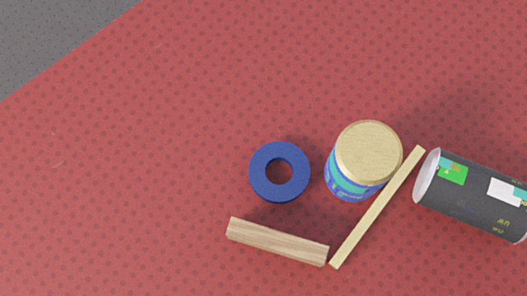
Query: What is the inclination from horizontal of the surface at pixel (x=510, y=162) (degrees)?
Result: 0
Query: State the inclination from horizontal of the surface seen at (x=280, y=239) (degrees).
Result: 0
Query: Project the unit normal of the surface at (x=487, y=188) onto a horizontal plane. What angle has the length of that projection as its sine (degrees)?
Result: 4
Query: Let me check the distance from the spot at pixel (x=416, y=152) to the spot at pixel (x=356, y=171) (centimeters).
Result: 14
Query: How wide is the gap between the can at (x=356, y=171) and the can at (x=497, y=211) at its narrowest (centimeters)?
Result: 4
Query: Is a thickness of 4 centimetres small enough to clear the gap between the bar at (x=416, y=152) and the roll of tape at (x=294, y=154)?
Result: Yes.
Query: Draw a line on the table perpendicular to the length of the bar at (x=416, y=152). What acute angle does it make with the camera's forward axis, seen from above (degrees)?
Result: 52
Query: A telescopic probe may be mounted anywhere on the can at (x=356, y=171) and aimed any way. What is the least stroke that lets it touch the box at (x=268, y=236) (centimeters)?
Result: 6
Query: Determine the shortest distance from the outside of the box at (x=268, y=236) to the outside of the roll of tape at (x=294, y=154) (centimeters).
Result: 3
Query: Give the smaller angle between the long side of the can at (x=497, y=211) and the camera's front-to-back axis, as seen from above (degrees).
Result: 67
